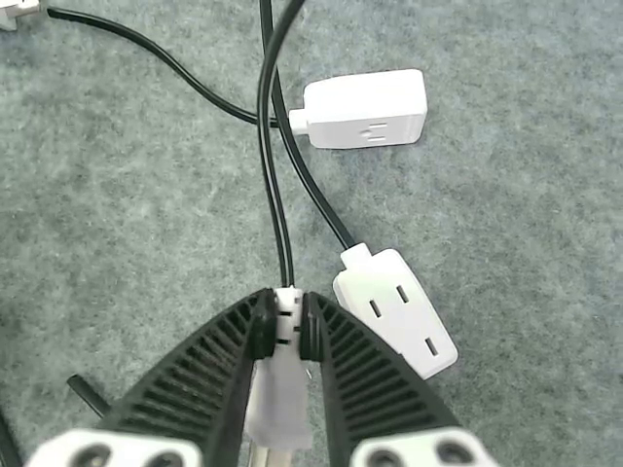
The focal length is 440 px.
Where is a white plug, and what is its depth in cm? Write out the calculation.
Position in the image: (377, 287)
Edge pixels: (349, 248), (434, 374)
Size in pixels = sqrt((434 - 349)^2 + (374 - 248)^2) = 152 px
Actual size ≈ 5.7 cm
Distance from the camera = focal length * actual size / size in pixels = 440 * 5.7 / 152 = 16.5 cm
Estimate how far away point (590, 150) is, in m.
0.21
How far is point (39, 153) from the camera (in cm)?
19.5
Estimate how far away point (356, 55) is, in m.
0.22
